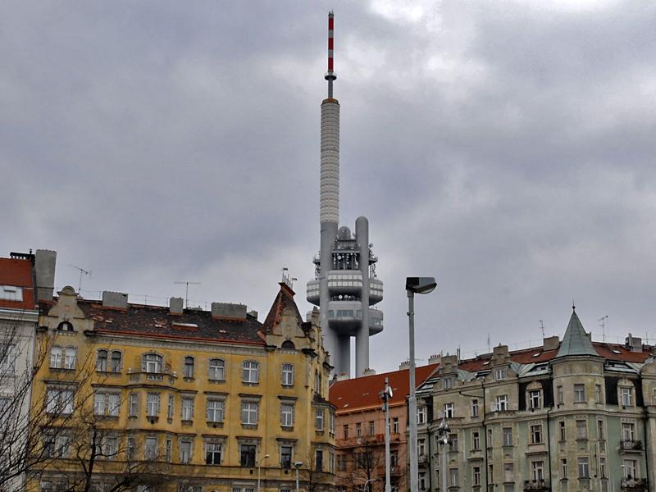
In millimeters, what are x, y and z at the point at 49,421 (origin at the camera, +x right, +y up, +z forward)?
(-7455, -4710, 28125)

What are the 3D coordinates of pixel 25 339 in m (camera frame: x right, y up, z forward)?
(-22.84, -7.03, 79.38)

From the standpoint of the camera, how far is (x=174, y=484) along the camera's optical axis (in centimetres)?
7812

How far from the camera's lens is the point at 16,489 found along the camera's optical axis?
30594 millimetres

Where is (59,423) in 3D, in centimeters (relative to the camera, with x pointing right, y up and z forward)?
(-2031, -1343, 7944)

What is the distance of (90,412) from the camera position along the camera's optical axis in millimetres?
62969

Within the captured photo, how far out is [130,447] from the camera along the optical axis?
79.2 meters

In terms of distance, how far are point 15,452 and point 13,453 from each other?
17cm

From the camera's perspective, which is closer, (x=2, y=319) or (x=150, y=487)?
(x=150, y=487)

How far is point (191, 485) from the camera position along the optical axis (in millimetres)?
78625

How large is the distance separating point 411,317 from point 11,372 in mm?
49864

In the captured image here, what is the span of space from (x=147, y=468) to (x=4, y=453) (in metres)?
42.5

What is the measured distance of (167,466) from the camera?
78.2m

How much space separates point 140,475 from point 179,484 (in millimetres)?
13217

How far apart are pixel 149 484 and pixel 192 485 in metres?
8.86

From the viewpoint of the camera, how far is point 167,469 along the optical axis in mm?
77938

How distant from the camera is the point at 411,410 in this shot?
32188 mm

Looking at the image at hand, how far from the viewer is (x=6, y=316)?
7881 cm

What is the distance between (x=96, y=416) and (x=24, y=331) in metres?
9.20

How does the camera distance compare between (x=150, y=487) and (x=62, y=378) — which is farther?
(x=62, y=378)
